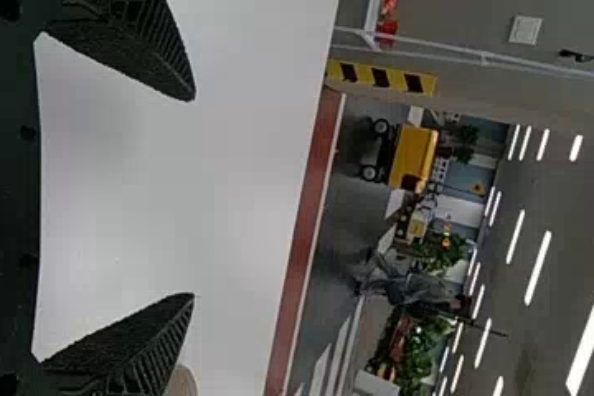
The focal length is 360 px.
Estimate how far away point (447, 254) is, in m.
8.721
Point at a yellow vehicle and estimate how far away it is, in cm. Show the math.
Position in the image: (401, 169)
Edges: (392, 187), (407, 124)
Span in pixels = sqrt((407 - 392)**2 + (187 - 124)**2) = 65 px
True span ~ 71.9 cm
Distance from the camera = focal length * true span / span in pixels = 360 * 71.9 / 65 = 398.2 cm
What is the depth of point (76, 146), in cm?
20.6
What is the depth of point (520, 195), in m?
8.129
